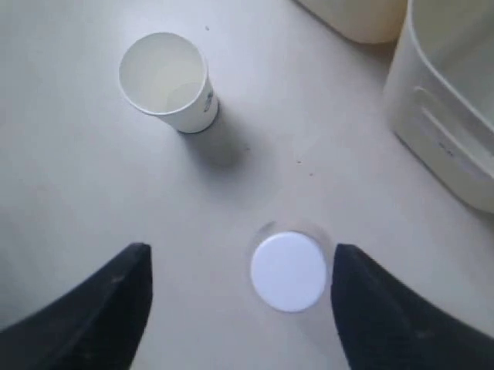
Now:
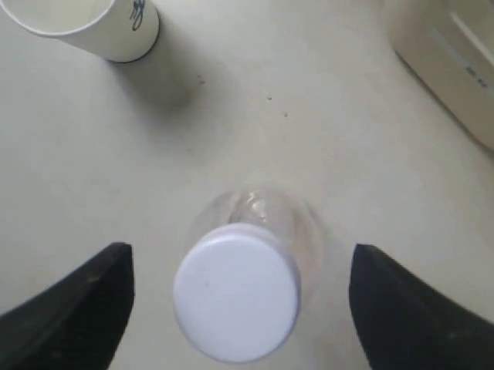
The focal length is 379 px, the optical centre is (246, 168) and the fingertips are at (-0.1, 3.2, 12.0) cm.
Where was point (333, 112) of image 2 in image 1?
[346, 173]
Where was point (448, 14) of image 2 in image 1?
[420, 107]
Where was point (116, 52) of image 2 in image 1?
[188, 126]
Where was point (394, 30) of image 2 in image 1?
[390, 116]
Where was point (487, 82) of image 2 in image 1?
[453, 152]
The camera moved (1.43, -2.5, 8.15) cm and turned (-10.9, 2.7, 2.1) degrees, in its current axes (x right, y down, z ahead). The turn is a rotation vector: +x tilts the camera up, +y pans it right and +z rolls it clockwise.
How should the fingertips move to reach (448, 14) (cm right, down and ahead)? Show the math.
Match in image 1: (420, 107)
Lens distortion: small
Corrected for the turn = (420, 107) rotated by (10.9, -2.7, -2.1) degrees = (403, 25)
Shift in x = 403 − 448 = -45 px
Pixels from centre = 403 − 246 = 157 px
Depth = (focal length × move right − pixels from centre × move ahead) ÷ shift = (379 × 1.43 − 157 × 8.15) ÷ (-45) = (541.97 − 1279.55) ÷ (-45) = -737.58 ÷ (-45) = 16.4 cm
Right of the camera = (x − centre x) × depth ÷ focal length = (448 − 246) × 16.4 ÷ 379 = 8.7 cm
Down from the camera = (y − centre y) × depth ÷ focal length = (14 − 168) × 16.4 ÷ 379 = -6.7 cm
Offset = (right, down, depth) − fingertips = (8.7, -6.7, 16.4) − (-0.1, 3.2, 12.0) = (8.8, -9.9, 4.4) cm
Between the fingers? no
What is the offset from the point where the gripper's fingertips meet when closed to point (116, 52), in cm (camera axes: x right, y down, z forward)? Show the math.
Match in image 1: (188, 126)
Lens distortion: small
Corrected for the turn = (188, 126) rotated by (10.9, -2.7, -2.1) degrees = (164, 52)
Shift in x = 164 − 116 = 48 px
Pixels from centre = 164 − 246 = -82 px
Depth = (focal length × move right − pixels from centre × move ahead) ÷ shift = (379 × 1.43 − (-82) × 8.15) ÷ 48 = (541.97 − (-668.3)) ÷ 48 = 1210.27 ÷ 48 = 25.2 cm
Right of the camera = (x − centre x) × depth ÷ focal length = (116 − 246) × 25.2 ÷ 379 = -8.6 cm
Down from the camera = (y − centre y) × depth ÷ focal length = (52 − 168) × 25.2 ÷ 379 = -7.7 cm
Offset = (right, down, depth) − fingertips = (-8.6, -7.7, 25.2) − (-0.1, 3.2, 12.0) = (-8.5, -10.9, 13.2) cm
Between the fingers? no
